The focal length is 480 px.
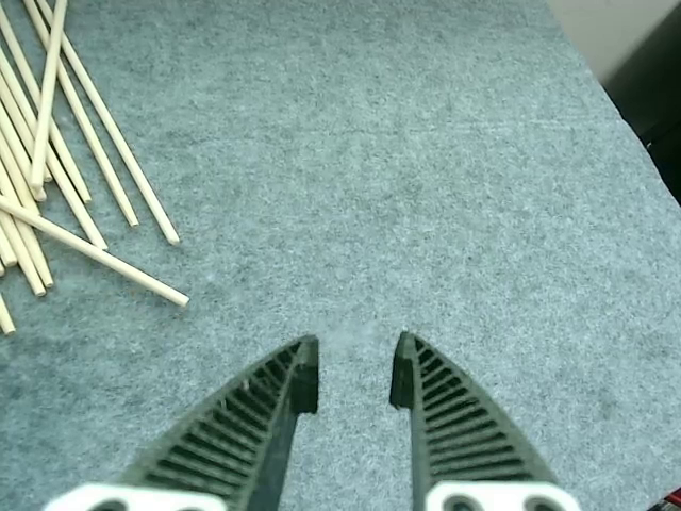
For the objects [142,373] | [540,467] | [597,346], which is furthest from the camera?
[597,346]

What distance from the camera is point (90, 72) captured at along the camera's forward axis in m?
0.309

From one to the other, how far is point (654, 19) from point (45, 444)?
1.136 metres

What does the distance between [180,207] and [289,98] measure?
0.396ft

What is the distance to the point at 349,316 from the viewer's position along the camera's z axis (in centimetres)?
28.4

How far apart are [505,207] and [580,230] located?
65 mm

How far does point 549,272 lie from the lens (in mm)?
345

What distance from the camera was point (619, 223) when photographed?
0.390 metres

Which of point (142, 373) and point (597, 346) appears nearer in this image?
point (142, 373)

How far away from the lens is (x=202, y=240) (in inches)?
11.01

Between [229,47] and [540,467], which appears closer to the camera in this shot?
[540,467]

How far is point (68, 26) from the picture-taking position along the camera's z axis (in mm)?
322

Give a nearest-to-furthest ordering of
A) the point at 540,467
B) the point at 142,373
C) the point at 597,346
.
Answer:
1. the point at 540,467
2. the point at 142,373
3. the point at 597,346

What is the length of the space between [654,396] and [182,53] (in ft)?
1.309

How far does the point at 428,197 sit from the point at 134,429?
0.761ft

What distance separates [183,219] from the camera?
28.2 cm

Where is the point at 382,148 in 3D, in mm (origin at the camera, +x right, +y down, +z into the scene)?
(24, -79, 353)

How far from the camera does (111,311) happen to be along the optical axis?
0.247m

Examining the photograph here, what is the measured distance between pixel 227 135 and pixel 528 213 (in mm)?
227

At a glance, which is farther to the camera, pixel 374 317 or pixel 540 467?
pixel 374 317

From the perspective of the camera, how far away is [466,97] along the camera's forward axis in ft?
1.330

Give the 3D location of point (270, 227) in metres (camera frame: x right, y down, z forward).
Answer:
(-0.049, -0.018, 0.296)

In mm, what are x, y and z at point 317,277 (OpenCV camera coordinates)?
(-19, 13, 290)
